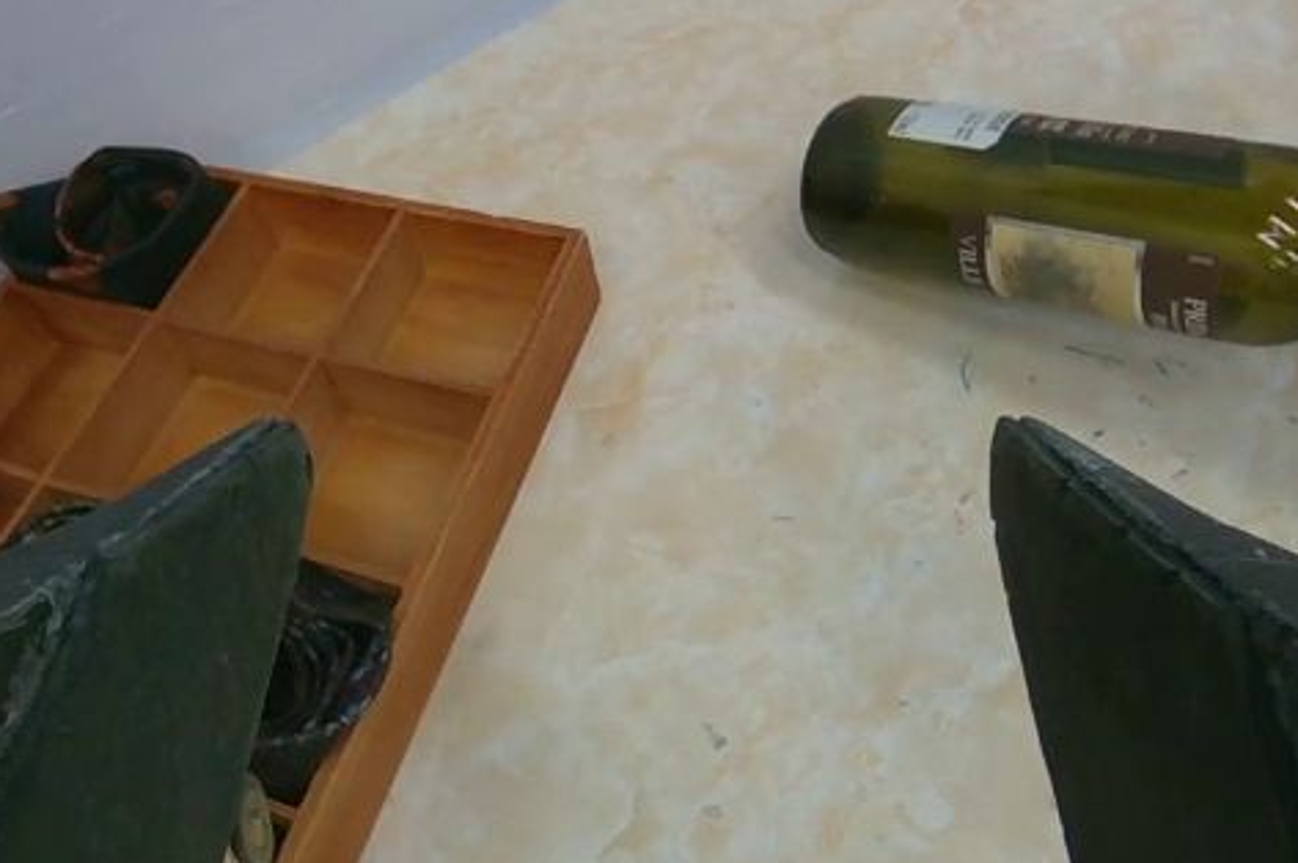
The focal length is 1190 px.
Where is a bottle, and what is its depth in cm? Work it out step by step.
Location: (1194, 234)
Edges: (1107, 315), (1135, 128)
Span in pixels = sqrt((1135 - 1107)^2 + (315 - 128)^2) = 189 px
Physical span: about 7.0 cm
Distance = focal length * physical span / span in pixels = 1190 * 7.0 / 189 = 44.1 cm
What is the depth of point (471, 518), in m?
0.453
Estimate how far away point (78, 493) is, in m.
0.470
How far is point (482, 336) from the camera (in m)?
0.543
